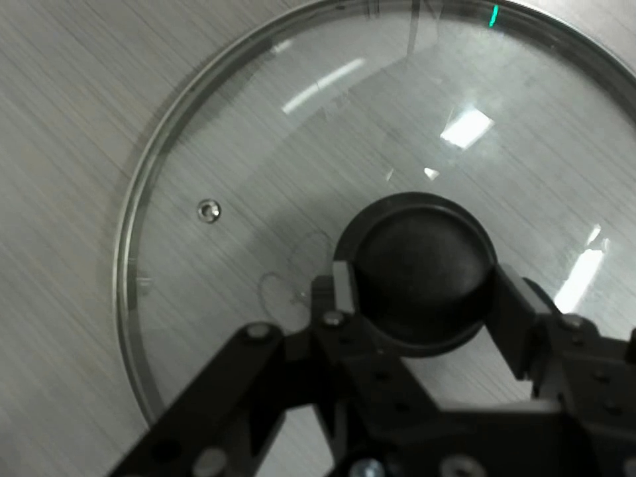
**Order the black knob at column 424, row 258 and pixel column 12, row 43 by distance to the camera: which is closest?**
The black knob at column 424, row 258.

**Which of the two, pixel column 42, row 269 or pixel column 420, row 424, is further from the camera?**
Pixel column 42, row 269.

**Pick the farther one: pixel column 241, row 416 or pixel column 141, row 163.**
Pixel column 141, row 163.

**Compute the norm of the vector from the black knob at column 424, row 258 to pixel column 241, row 416.**
Approx. 84 millimeters.

**I want to know how far pixel column 42, row 269 is from pixel column 12, row 43.**
Approx. 110 millimeters.

**Could you work out the distance between pixel column 14, row 391 and pixel column 141, row 163?**
Approx. 119 millimeters.

**What's the depth of pixel column 256, row 284 in this frame?**
Approx. 215 millimeters.

**What's the distance to pixel column 14, row 391 from the camera position?**
Approx. 225 millimeters.

